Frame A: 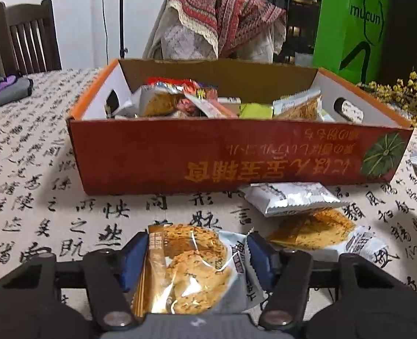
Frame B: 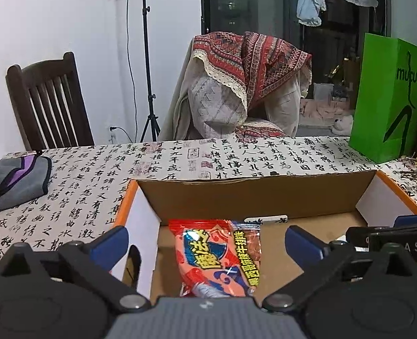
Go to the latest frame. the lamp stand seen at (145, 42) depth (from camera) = 138 centimetres
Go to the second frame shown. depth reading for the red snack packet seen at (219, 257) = 24 centimetres
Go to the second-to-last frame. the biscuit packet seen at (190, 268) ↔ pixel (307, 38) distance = 361 centimetres
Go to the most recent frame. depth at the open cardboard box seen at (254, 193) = 30 centimetres
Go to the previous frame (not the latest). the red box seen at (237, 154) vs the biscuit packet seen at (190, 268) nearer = the biscuit packet
